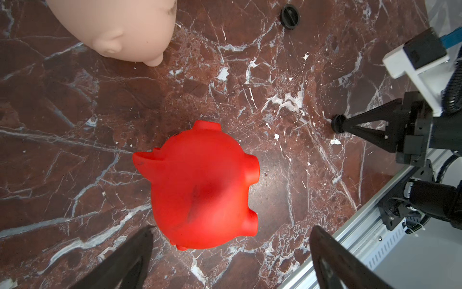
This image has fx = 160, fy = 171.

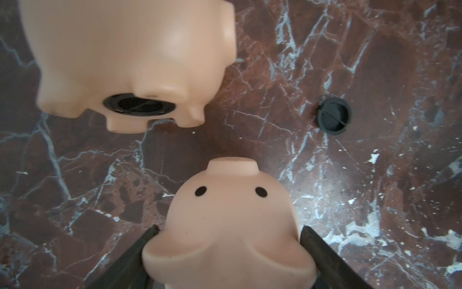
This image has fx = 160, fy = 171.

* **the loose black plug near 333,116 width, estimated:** 3.6 cm
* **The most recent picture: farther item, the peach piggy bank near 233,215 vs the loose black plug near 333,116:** the loose black plug
